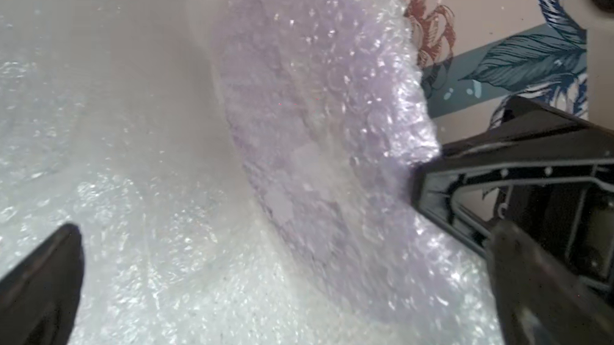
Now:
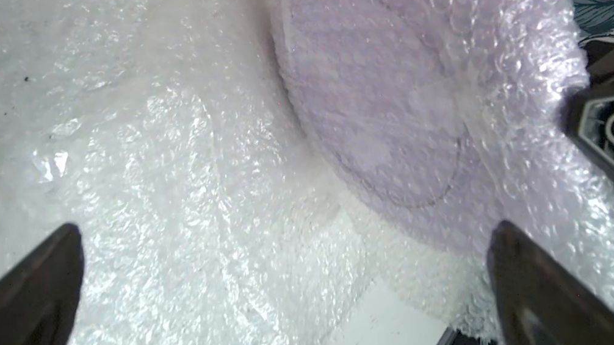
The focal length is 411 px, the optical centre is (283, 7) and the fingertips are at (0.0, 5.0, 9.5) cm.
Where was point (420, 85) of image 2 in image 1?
[298, 146]
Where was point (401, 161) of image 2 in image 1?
[300, 219]
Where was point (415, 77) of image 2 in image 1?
[295, 138]
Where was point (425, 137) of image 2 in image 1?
[308, 198]
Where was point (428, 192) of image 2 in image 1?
[320, 253]
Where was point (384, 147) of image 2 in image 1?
[288, 203]
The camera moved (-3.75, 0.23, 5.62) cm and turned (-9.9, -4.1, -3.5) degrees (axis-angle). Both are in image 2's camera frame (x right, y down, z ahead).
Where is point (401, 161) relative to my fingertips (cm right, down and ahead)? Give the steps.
Match in image 1: (300, 219)
Lens distortion: small
Corrected for the turn = (300, 219) rotated by (9.9, 4.1, 3.5) degrees = (317, 138)
Parallax in x = 317 - 401 = -84 px
Pixels from centre = 317 - 283 = 34 px
Depth = (focal length * move right - pixels from centre * move ahead) / parallax = (411 * (-3.75) - 34 * 5.62) / (-84) = (-1541.25 - 191.08) / (-84) = -1732.33 / (-84) = 20.6 cm
Right of the camera ~ 5.9 cm
Down from the camera ~ 7.2 cm
From the fingertips = (right, down, depth) - fingertips = (5.9, 7.2, 20.6) - (0.0, 5.0, 9.5) = (5.9, 2.2, 11.1) cm
Between the fingers? no
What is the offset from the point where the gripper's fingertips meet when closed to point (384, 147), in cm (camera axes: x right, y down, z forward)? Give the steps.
Match in image 1: (288, 203)
Lens distortion: small
Corrected for the turn = (288, 203) rotated by (9.9, 4.1, 3.5) degrees = (307, 123)
Parallax in x = 307 - 384 = -77 px
Pixels from centre = 307 - 283 = 24 px
Depth = (focal length * move right - pixels from centre * move ahead) / parallax = (411 * (-3.75) - 24 * 5.62) / (-77) = (-1541.25 - 134.88) / (-77) = -1676.13 / (-77) = 21.8 cm
Right of the camera ~ 5.3 cm
Down from the camera ~ 6.9 cm
From the fingertips = (right, down, depth) - fingertips = (5.3, 6.9, 21.8) - (0.0, 5.0, 9.5) = (5.3, 1.9, 12.3) cm
Between the fingers? no
